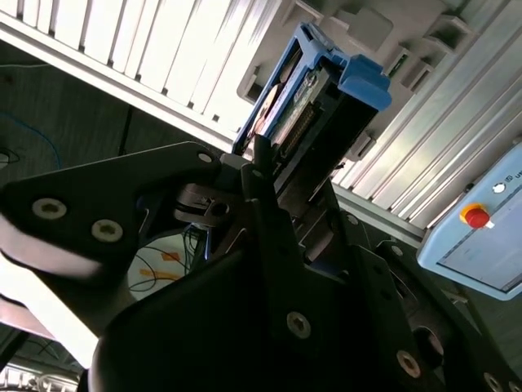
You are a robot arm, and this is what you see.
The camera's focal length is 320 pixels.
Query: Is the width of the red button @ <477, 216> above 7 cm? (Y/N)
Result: N
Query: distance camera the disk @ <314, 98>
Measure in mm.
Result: 129 mm
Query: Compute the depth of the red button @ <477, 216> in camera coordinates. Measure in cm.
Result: 46.5 cm
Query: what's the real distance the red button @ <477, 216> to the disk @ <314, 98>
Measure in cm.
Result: 45.2 cm
